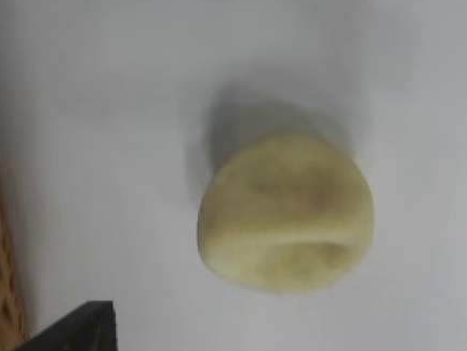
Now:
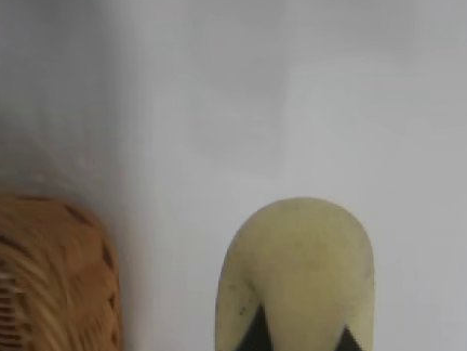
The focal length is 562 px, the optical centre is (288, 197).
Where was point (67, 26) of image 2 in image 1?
out of view
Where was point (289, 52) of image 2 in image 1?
out of view
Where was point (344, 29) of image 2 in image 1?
out of view
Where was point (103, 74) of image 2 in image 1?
out of view
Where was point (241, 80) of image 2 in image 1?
out of view
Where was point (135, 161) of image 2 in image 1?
[14, 54]
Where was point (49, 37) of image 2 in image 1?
out of view
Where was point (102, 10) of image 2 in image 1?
out of view
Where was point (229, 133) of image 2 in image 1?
[123, 9]
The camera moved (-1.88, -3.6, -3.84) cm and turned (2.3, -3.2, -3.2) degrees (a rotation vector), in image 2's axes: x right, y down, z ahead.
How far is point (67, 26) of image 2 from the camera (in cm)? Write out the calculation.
Match in image 1: out of view, so can't triangulate
Depth by eye ≈ 25.9 cm
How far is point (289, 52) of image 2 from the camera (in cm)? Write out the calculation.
Match in image 1: out of view, so can't triangulate
Depth by eye ≈ 24.3 cm
